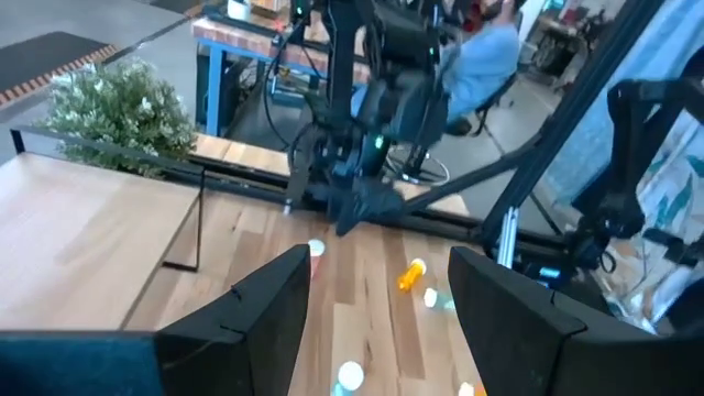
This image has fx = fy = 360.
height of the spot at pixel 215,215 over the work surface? 0 millimetres
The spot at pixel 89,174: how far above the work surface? 153 millimetres
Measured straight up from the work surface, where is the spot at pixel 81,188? 153 millimetres
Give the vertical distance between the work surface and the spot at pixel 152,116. 173 millimetres
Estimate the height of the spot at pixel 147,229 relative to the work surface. 152 millimetres
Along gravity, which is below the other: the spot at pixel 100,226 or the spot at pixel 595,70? The spot at pixel 100,226
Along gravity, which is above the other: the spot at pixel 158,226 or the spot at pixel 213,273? The spot at pixel 158,226
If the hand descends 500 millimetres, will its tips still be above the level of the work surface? No
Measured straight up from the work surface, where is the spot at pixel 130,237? 153 millimetres
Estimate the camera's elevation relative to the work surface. 443 millimetres
